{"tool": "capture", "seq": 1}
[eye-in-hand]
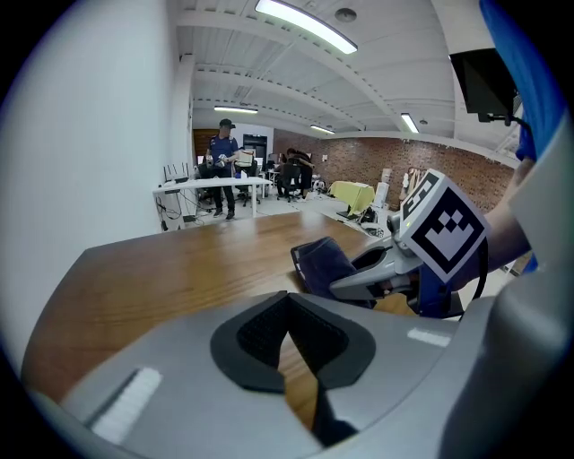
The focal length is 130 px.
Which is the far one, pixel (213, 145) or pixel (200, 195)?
Pixel (200, 195)
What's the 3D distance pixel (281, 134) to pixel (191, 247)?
6.69 m
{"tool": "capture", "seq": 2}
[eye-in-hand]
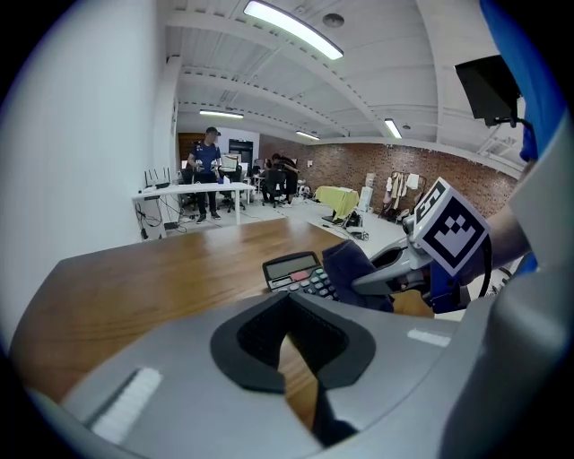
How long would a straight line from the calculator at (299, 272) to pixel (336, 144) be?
6.09 m
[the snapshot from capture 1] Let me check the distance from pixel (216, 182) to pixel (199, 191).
2.47 m
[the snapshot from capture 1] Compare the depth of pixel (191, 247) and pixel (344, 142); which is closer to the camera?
Pixel (191, 247)
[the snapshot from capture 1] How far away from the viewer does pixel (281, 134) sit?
5.41 m
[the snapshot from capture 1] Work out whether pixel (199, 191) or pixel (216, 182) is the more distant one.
Pixel (199, 191)
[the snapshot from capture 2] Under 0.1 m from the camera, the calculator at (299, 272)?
No
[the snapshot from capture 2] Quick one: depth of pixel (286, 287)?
0.22 m
